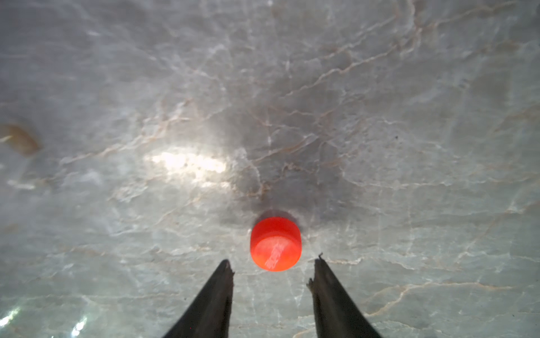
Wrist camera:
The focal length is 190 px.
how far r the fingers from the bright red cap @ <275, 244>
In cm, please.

approx. 1.2 centimeters

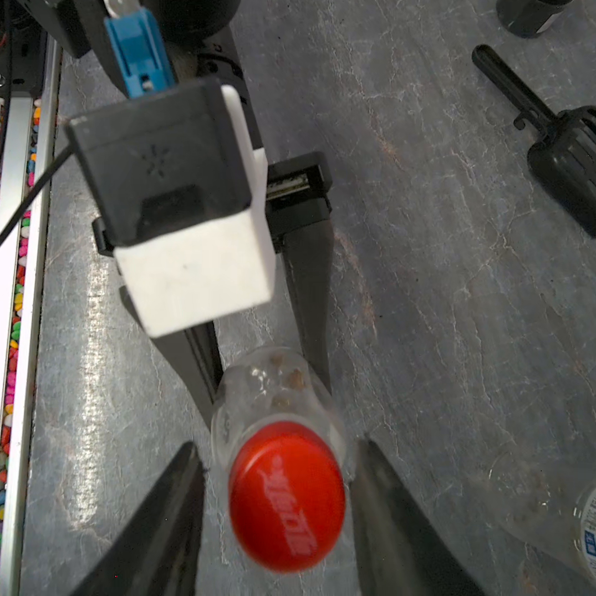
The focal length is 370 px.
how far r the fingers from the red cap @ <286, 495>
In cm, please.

approx. 0.6 centimeters

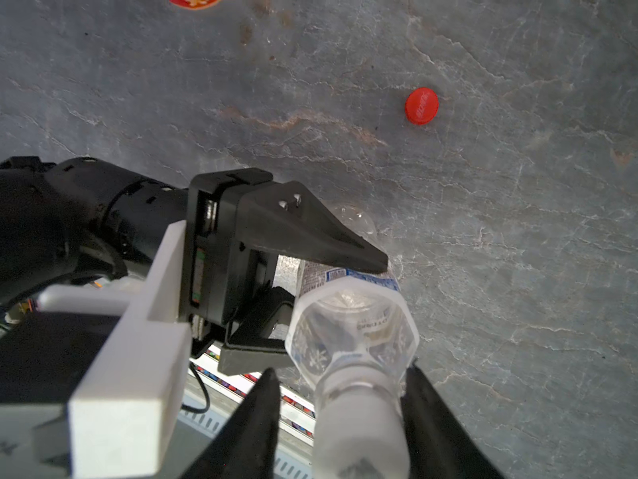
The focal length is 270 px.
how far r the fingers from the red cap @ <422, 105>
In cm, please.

approx. 23.1 centimeters

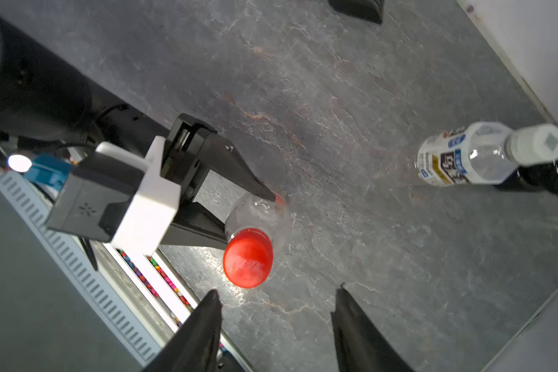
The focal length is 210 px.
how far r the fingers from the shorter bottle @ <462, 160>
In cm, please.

approx. 24.2 centimeters

